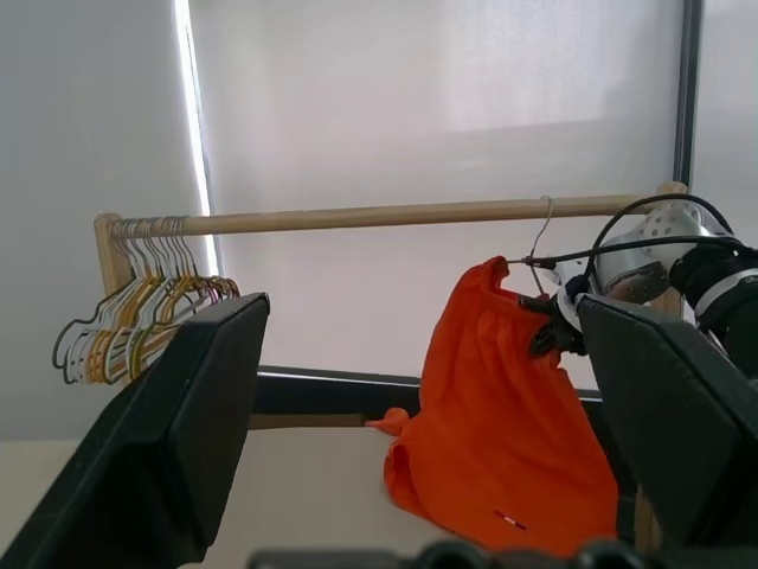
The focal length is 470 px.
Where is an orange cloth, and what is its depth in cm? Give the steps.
Pixel: (499, 461)
Opposite edges: (385, 469), (573, 388)
Span in pixels = √((573 - 385)² + (469 - 388)²) = 205 px
Real span ≈ 25.4 cm
Distance = focal length · real span / span in pixels = 470 · 25.4 / 205 = 58.2 cm
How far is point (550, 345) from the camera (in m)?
0.527
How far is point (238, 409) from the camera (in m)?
0.084
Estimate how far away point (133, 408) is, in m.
0.065
